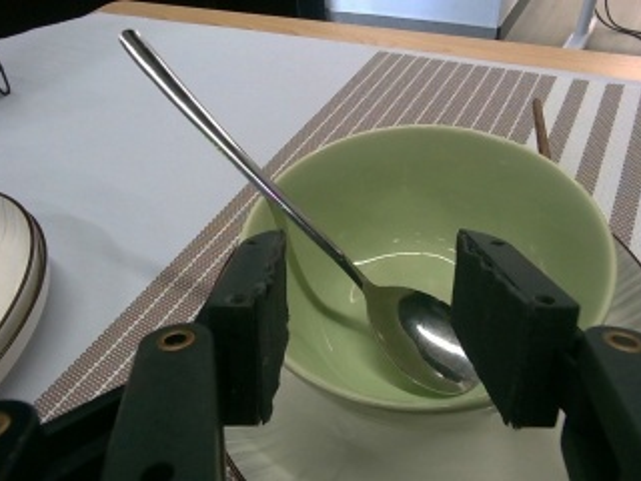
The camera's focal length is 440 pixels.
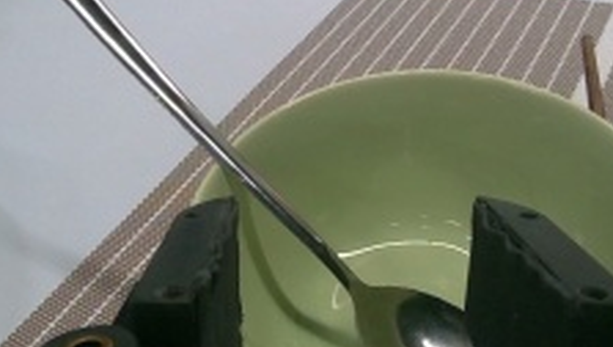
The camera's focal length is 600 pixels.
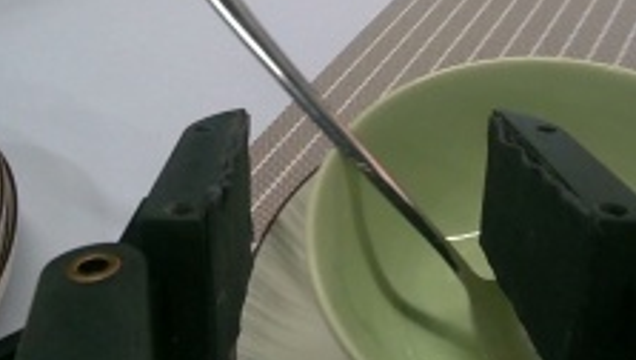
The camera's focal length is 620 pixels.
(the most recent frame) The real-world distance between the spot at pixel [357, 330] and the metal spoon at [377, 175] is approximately 4 centimeters.
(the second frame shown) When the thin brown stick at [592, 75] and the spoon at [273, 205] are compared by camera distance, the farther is the thin brown stick.
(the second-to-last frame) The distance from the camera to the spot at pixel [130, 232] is 26 centimeters.
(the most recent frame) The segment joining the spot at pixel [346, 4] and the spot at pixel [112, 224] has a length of 18 centimeters.
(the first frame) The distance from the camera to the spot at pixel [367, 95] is 34 centimeters.
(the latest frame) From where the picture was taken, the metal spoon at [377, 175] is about 17 centimeters away.
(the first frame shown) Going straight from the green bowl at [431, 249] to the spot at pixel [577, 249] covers 7 centimeters.
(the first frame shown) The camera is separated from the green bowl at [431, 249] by 20 centimeters.
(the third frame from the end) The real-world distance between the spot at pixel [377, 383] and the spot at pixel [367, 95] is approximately 24 centimeters.
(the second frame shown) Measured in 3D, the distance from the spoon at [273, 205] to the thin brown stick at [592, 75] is 15 centimeters.
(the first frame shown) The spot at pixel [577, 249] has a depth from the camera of 14 centimeters.
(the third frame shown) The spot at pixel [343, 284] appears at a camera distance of 17 centimeters.
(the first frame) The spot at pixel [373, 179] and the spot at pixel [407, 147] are 2 centimeters apart.
